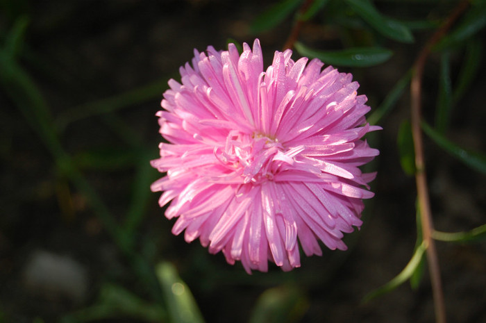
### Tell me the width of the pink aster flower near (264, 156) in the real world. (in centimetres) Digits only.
7.5

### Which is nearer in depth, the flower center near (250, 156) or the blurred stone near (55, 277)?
flower center

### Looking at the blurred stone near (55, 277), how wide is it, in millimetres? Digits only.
24

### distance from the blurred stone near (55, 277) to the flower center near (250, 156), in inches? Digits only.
7.2

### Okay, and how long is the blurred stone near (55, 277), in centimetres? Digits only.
3.4

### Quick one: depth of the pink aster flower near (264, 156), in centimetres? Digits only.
20.2

